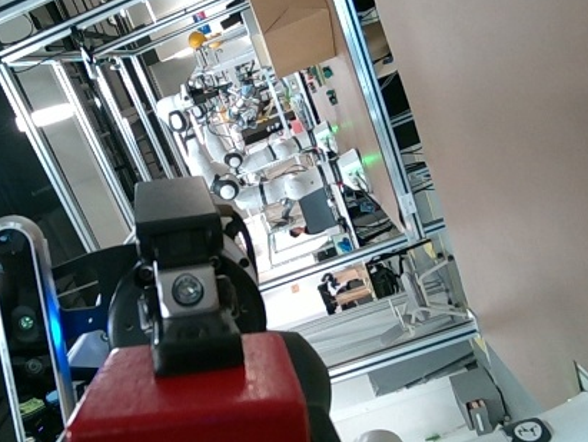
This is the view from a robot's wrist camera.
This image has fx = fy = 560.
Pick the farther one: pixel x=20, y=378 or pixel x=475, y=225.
pixel x=475, y=225
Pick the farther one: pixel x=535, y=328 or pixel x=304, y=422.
pixel x=535, y=328
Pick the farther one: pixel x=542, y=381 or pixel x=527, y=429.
pixel x=542, y=381
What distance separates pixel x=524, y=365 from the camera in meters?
1.198
